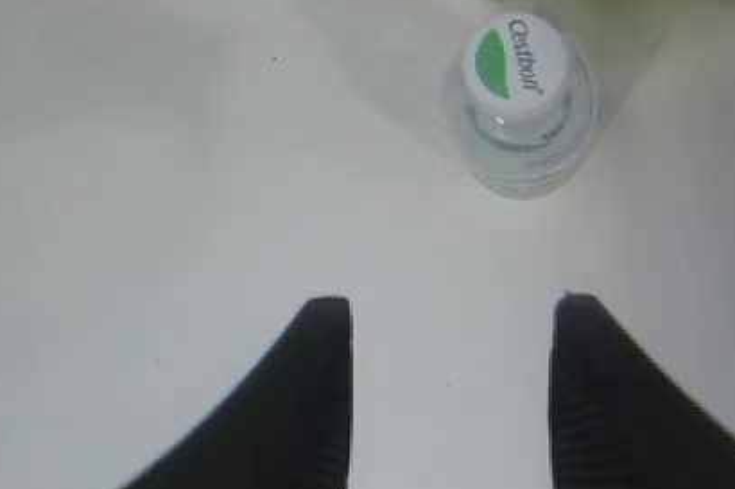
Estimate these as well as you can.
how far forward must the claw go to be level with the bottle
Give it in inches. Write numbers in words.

six inches

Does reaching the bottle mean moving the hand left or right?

right

